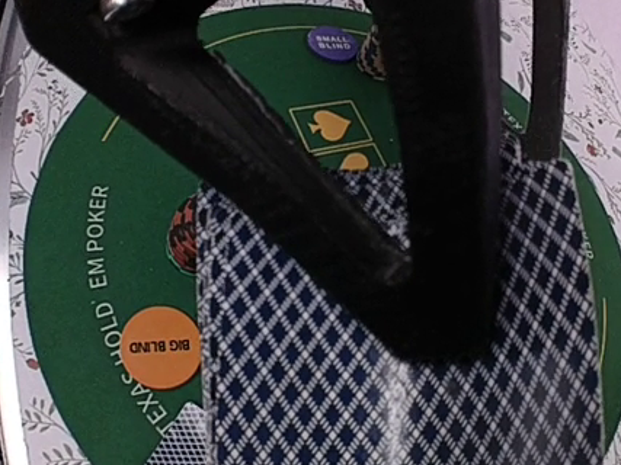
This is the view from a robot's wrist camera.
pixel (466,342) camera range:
6.3 cm.
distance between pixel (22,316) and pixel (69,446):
8.1 cm.
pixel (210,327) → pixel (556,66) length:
11.3 cm.
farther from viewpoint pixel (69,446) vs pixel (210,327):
Pixel (69,446).
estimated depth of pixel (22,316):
26.0 cm.
